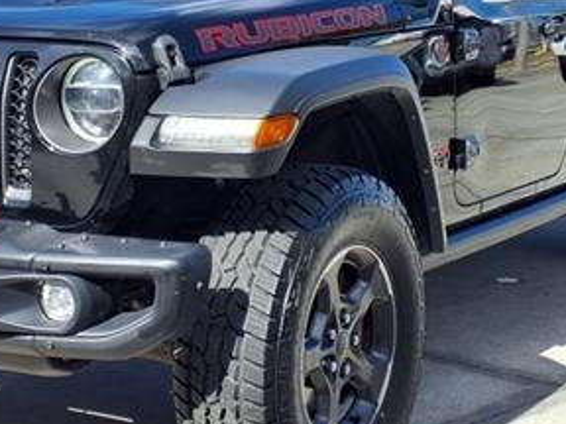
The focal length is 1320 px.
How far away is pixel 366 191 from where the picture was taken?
3440 mm

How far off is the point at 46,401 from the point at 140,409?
34 cm

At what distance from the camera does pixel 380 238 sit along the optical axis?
3.52m

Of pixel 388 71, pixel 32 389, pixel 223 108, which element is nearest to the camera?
pixel 223 108

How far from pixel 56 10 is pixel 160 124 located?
0.53 metres

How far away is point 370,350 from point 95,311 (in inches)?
39.4

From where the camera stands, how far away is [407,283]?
368cm

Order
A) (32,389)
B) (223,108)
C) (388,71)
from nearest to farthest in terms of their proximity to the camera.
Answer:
(223,108) < (388,71) < (32,389)

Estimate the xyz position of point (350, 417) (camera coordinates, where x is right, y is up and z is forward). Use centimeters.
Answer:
(18, -56, 362)

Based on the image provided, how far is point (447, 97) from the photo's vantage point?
418cm

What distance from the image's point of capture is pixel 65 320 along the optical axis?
9.74 ft

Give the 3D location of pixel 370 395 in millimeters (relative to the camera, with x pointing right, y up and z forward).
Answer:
(238, -501, 3651)

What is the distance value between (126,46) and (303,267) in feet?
2.22

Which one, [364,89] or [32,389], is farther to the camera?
[32,389]

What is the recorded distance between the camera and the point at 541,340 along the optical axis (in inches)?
206

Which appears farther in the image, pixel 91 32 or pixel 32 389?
pixel 32 389

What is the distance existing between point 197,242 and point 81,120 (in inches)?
17.6

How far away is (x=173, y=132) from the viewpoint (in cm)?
301

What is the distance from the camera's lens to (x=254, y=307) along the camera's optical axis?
10.2ft

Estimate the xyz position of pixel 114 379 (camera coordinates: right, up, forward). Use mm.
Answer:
(-605, -604, 4758)

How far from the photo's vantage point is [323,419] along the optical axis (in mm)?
3478

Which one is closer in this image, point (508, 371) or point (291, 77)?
point (291, 77)

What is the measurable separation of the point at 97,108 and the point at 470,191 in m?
1.68
